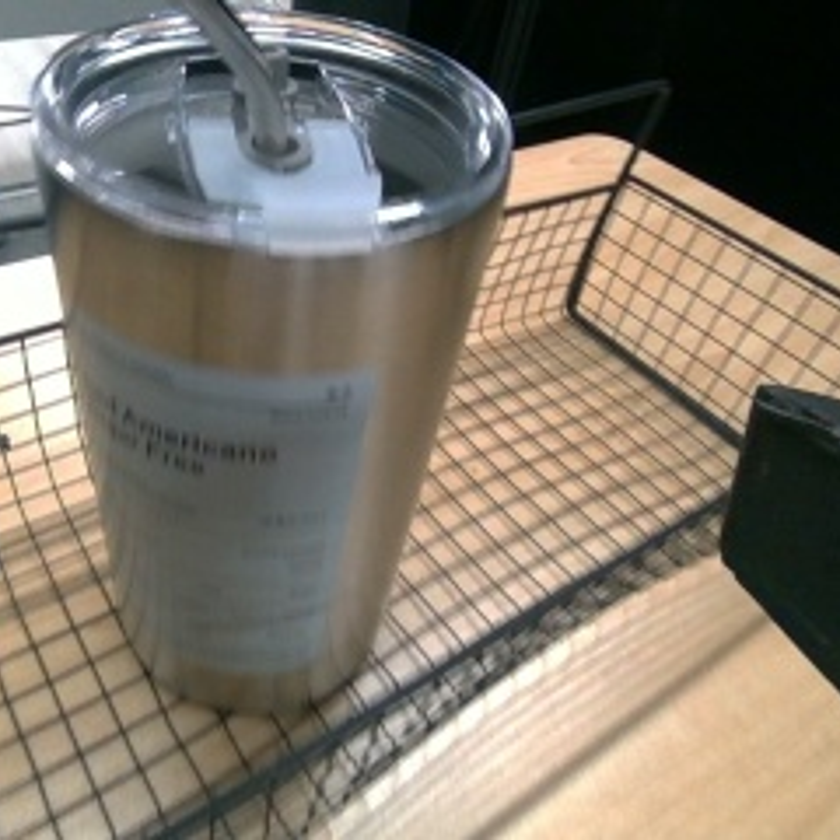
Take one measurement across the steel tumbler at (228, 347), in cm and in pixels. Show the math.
Actual size ≈ 7.7 cm
Edge pixels: (63, 304), (442, 405)
Apparent size = √((442 − 63)² + (405 − 304)²) = 392 px
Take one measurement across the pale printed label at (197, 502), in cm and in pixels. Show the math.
Actual size ≈ 5.6 cm
Edge pixels: (98, 484), (343, 529)
Apparent size = √((343 − 98)² + (529 − 484)²) = 249 px
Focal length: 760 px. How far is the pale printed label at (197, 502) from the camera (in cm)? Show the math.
Depth = focal length × actual size / apparent size = 760 × 5.6 / 249 = 17.1 cm
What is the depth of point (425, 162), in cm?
13.4
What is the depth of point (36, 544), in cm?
25.9
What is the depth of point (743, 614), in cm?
26.6
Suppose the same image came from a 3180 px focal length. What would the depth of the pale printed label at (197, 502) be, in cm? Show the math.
Depth = focal length × actual size / apparent size = 3180 × 5.6 / 249 = 71.5 cm
